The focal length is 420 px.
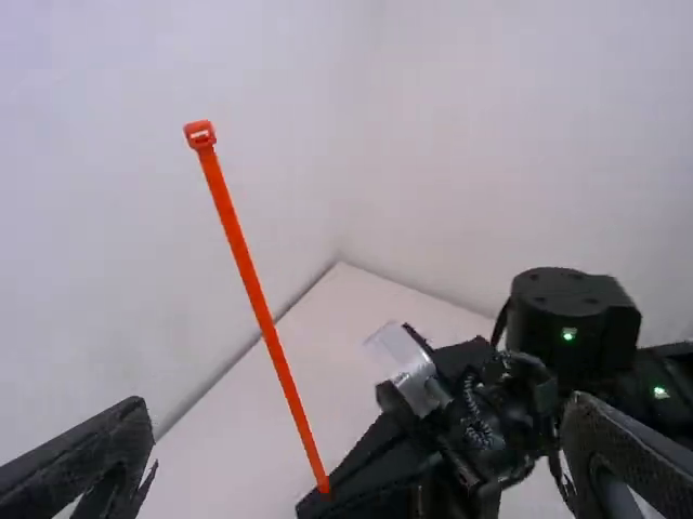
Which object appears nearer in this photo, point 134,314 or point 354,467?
point 354,467

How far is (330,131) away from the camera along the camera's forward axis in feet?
2.580

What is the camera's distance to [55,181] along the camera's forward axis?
33.9 centimetres

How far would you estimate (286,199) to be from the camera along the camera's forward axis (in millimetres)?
712

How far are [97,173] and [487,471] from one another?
38.6 cm

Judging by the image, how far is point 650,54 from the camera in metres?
0.686

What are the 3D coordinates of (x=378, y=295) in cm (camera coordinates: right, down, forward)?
(5.2, 7.4, 97.4)

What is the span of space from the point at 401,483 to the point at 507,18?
78.9 centimetres

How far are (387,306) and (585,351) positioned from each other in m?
0.708

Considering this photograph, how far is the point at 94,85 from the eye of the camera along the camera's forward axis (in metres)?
0.346

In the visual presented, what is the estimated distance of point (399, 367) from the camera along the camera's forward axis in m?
0.219

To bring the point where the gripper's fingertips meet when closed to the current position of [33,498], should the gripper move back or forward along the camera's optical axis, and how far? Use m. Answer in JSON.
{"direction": "back", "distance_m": 0.034}

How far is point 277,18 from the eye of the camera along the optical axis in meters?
0.535

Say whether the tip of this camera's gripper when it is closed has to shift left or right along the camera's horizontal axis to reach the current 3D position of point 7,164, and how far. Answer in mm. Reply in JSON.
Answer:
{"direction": "left", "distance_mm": 253}

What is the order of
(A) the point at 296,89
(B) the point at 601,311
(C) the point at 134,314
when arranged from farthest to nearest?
(A) the point at 296,89, (C) the point at 134,314, (B) the point at 601,311

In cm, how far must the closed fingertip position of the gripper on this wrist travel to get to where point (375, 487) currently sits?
16.5

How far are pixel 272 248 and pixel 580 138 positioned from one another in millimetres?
595

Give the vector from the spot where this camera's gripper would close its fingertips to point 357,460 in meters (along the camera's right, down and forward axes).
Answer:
(0.001, 0.081, 0.152)

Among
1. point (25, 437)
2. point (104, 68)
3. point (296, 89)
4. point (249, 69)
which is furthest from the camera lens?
point (296, 89)

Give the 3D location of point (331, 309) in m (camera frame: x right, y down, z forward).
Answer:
(-0.051, 0.098, 0.896)

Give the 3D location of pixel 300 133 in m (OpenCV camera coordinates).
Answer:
(-0.090, -0.211, 0.684)

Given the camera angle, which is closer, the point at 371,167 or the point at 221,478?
the point at 221,478

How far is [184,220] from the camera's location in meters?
0.497

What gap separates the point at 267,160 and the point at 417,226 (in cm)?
44.8

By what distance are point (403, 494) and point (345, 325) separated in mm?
620

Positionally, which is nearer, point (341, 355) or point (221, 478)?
point (221, 478)

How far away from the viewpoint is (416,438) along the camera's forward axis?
0.792 feet
